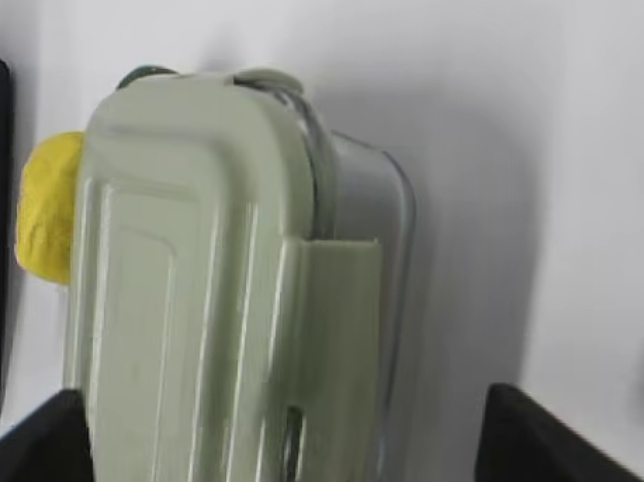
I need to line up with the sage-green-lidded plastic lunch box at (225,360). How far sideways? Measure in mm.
11 mm to the left
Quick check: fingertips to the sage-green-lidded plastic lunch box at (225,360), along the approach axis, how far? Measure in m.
0.023 m
